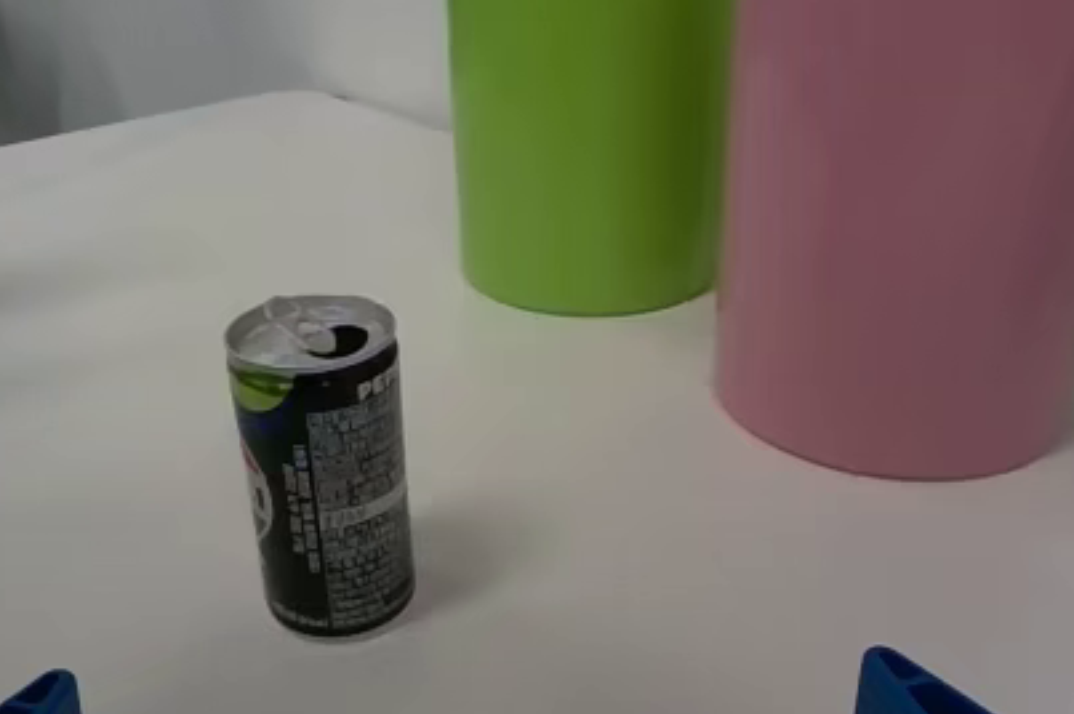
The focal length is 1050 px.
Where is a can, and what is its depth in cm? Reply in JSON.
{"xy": [315, 406], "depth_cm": 30.3}
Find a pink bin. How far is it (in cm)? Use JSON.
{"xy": [920, 153], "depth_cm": 36.1}
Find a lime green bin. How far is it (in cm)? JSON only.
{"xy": [587, 41], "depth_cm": 49.8}
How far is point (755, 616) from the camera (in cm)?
35.1
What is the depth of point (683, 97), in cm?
51.8
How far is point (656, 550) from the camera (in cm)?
38.6
